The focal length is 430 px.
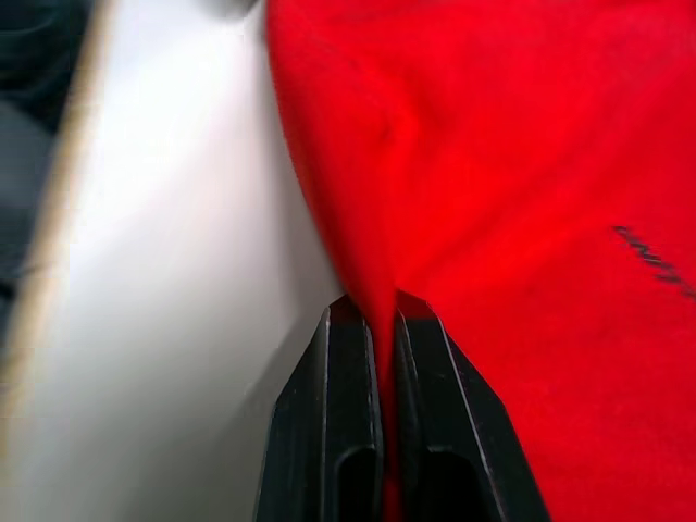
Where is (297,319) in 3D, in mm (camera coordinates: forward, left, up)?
(98, 12, -14)

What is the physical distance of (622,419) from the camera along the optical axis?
0.297 feet

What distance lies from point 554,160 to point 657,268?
0.133 ft

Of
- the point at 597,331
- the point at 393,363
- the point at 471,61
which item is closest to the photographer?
the point at 393,363

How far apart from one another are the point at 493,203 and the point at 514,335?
0.036m

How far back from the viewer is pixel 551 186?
0.122m

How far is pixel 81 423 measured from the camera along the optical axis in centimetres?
8.2

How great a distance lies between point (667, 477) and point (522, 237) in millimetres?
60

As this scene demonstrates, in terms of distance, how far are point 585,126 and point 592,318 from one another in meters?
0.066

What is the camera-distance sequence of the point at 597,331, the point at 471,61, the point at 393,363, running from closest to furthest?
the point at 393,363, the point at 597,331, the point at 471,61

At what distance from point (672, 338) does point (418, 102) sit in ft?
0.298

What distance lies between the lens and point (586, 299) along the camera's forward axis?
0.348ft

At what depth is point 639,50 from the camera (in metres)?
0.153

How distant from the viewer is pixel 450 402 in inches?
2.47

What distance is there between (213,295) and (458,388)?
0.061m

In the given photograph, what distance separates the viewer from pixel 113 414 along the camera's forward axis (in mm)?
84

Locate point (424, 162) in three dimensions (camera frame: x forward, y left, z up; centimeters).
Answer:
(11.7, -2.1, 2.6)

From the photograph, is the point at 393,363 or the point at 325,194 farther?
the point at 325,194

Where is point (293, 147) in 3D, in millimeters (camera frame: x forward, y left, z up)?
(119, 15, 31)

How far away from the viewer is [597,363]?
9.7 cm

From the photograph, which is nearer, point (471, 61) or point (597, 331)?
point (597, 331)

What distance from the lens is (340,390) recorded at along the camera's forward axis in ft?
0.204

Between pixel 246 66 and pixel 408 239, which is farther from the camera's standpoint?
pixel 246 66
